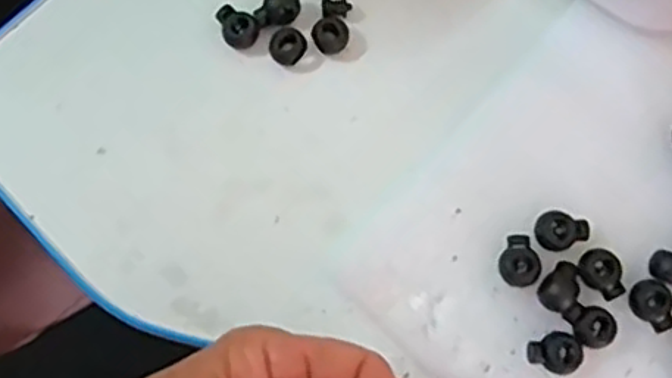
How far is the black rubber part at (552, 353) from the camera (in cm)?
35.3
